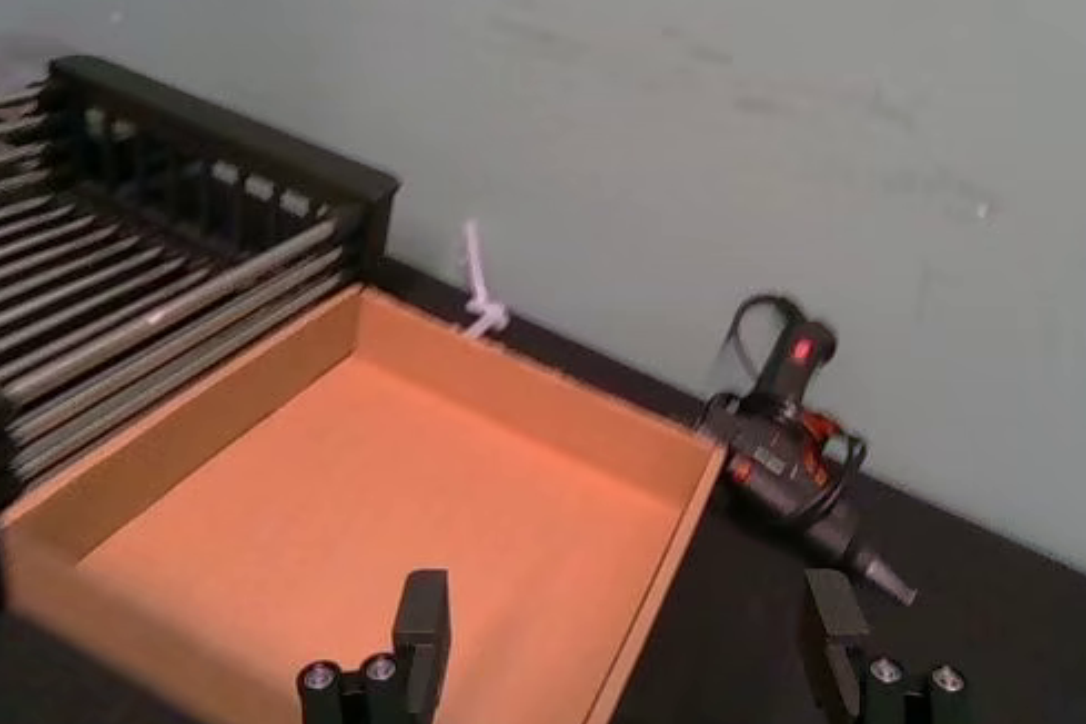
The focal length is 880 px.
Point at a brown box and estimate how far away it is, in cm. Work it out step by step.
Pixel: (232, 543)
Endpoints: (118, 436), (632, 664)
Size in pixels = √((632 - 118)² + (664 - 436)²) = 562 px
Actual size ≈ 19.9 cm
Depth = focal length · actual size / size in pixels = 880 · 19.9 / 562 = 31.2 cm
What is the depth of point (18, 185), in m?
0.469
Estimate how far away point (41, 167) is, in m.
0.481
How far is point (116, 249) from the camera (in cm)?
46.1
